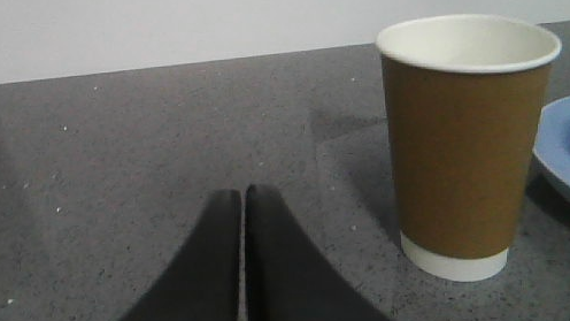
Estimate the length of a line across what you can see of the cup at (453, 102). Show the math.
True size ~ 14.7 cm
Edges: (414, 262), (475, 14)
Apparent size = sqrt((475 - 414)**2 + (262 - 14)**2) = 255 px
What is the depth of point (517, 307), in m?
0.291
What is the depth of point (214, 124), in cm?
53.2
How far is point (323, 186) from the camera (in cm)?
41.5
